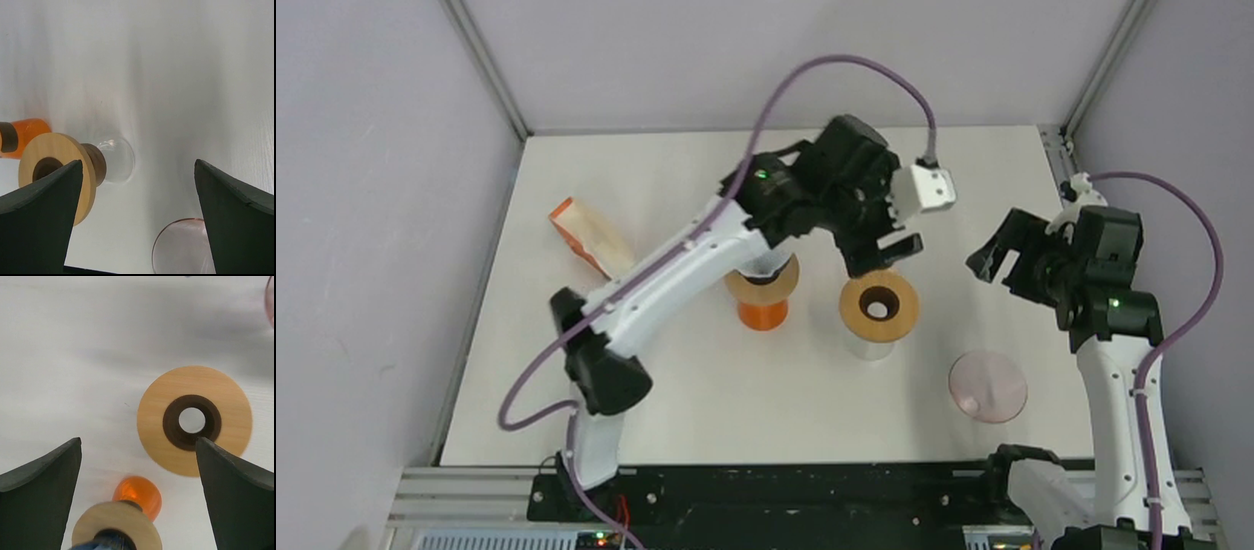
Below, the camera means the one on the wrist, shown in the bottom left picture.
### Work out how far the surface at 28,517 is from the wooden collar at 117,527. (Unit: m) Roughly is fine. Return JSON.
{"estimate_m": 0.22}

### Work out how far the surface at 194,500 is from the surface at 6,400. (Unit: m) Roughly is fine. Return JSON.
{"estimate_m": 0.42}

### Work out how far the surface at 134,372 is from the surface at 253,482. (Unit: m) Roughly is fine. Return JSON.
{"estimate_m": 0.33}

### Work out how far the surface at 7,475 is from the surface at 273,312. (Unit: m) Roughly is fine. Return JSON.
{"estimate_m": 0.39}

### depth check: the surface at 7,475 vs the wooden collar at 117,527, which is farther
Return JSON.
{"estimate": "wooden collar at 117,527"}

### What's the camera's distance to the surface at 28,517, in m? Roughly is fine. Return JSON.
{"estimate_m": 0.08}

